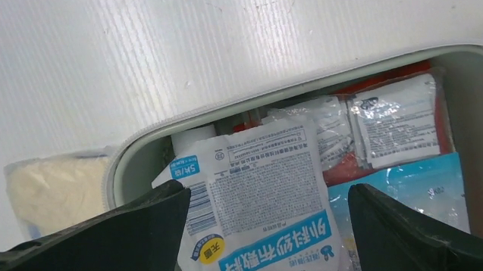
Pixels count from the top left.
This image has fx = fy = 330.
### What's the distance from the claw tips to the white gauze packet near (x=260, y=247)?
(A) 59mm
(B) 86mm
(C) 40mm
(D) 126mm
A

